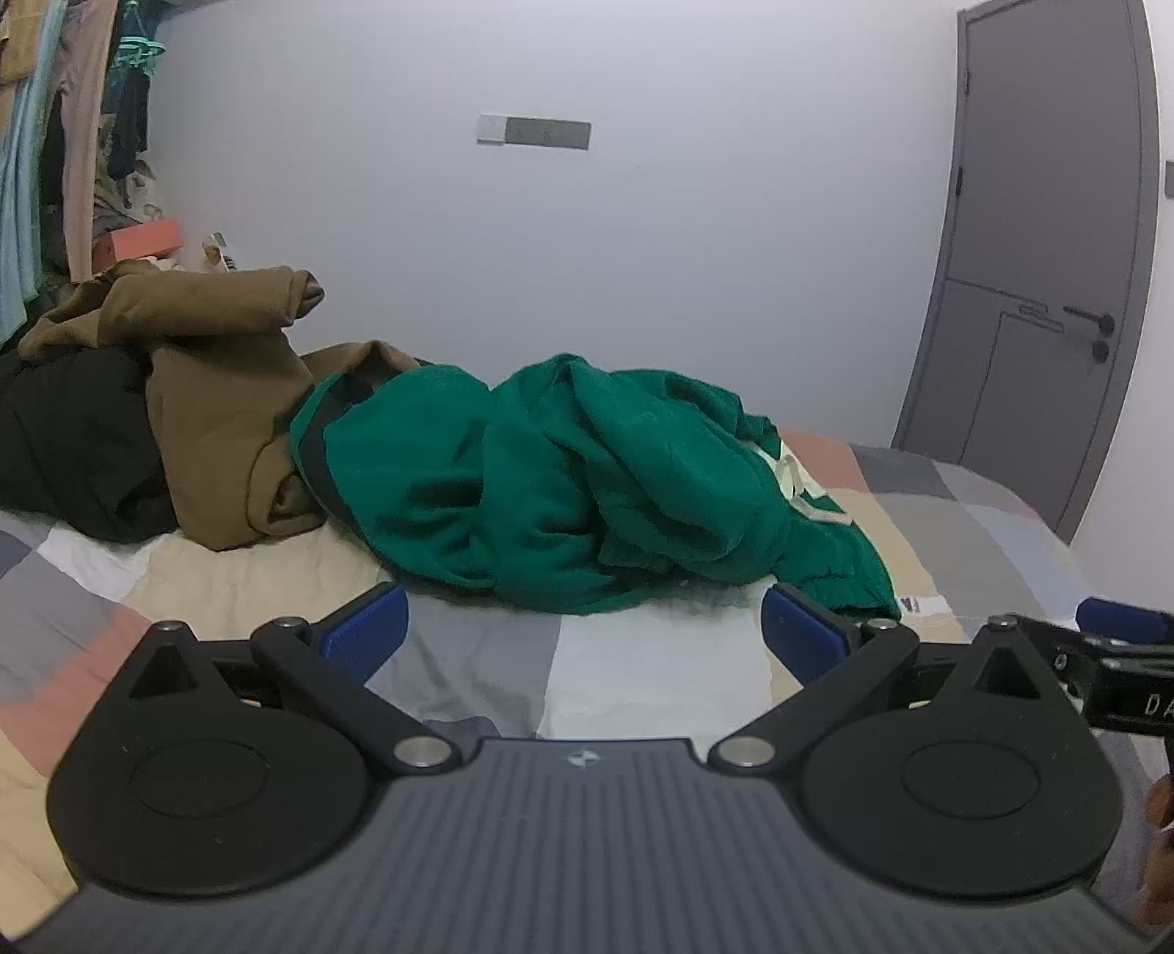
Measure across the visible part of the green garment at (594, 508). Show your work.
Actual size ≈ 20.7 cm
Edge pixels: (593, 611), (596, 368)
Size in pixels = √((596 − 593)² + (611 − 368)²) = 243 px
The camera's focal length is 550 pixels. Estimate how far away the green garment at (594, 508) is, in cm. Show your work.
Distance from the camera = focal length × actual size ÷ size in pixels = 550 × 20.7 ÷ 243 = 46.9 cm
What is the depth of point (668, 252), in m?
1.61
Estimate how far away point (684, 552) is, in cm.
42.0
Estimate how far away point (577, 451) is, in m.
0.45
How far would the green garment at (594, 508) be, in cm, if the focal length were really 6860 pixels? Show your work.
Distance from the camera = focal length × actual size ÷ size in pixels = 6860 × 20.7 ÷ 243 = 584.4 cm
